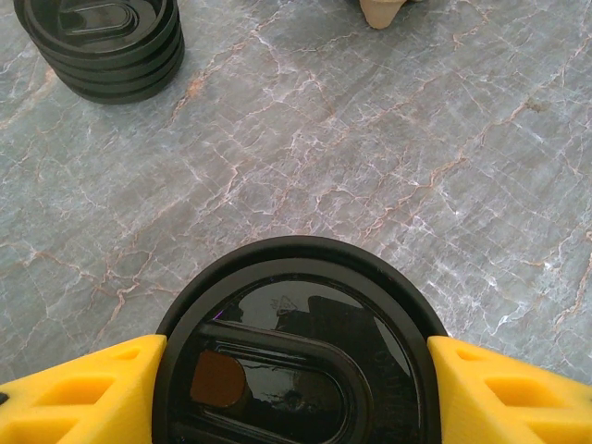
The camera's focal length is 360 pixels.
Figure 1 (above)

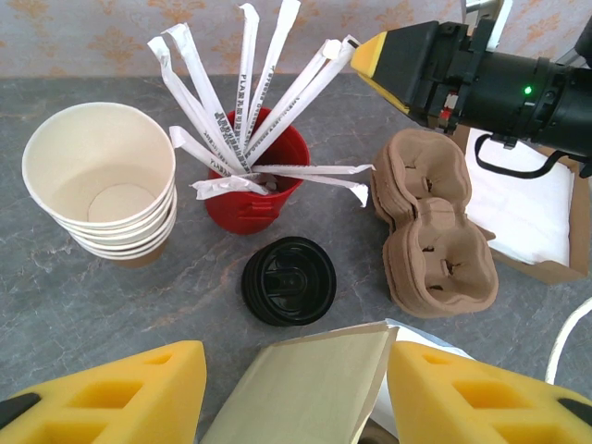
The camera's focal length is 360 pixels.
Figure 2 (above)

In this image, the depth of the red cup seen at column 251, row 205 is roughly 0.34 m.
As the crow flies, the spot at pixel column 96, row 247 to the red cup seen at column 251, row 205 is 0.13 m.
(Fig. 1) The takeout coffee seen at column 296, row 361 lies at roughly 0.09 m from the camera.
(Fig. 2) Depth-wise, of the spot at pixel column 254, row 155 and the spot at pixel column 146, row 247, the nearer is the spot at pixel column 146, row 247.
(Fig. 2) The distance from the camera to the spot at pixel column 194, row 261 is 0.40 m.
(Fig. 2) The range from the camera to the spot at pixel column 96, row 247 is 0.27 m.
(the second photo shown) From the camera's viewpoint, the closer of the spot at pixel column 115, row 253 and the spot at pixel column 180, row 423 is the spot at pixel column 180, row 423.
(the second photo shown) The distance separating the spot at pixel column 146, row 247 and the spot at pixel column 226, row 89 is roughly 0.29 m.
